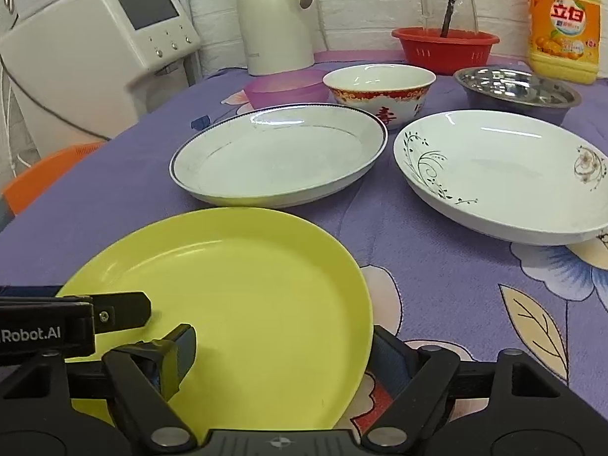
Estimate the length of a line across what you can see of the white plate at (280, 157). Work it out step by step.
Physical size: about 16.8 cm
Edge pixels: (172, 178), (387, 136)
Size in the image = sqrt((387 - 172)^2 + (178 - 136)^2) = 219 px
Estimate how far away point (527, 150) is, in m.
0.26
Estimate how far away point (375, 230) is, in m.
0.23
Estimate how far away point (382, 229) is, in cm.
22.8
